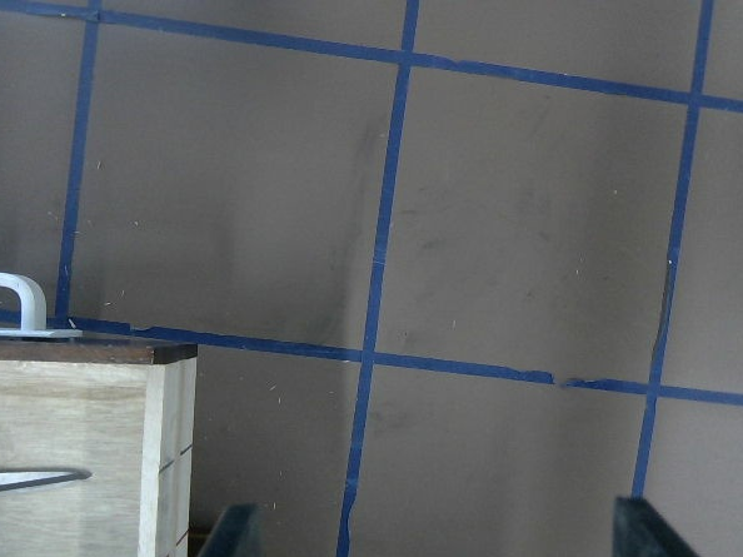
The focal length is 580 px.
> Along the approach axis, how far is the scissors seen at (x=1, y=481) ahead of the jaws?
16.9 centimeters.
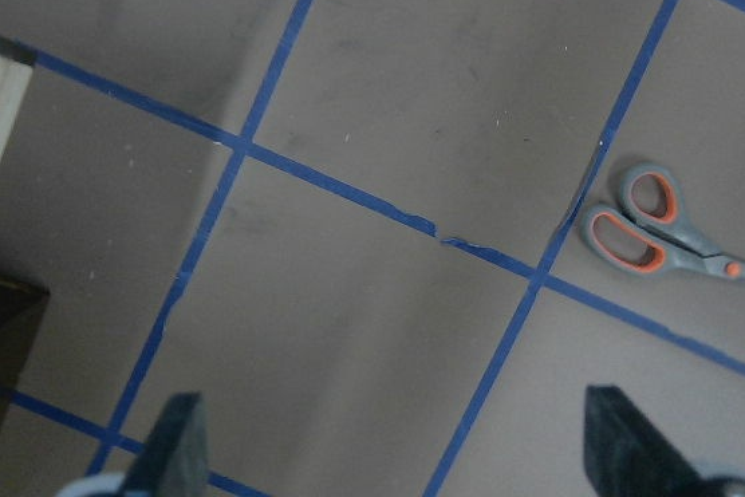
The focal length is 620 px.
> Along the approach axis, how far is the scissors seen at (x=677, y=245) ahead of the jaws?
29.6 centimeters.
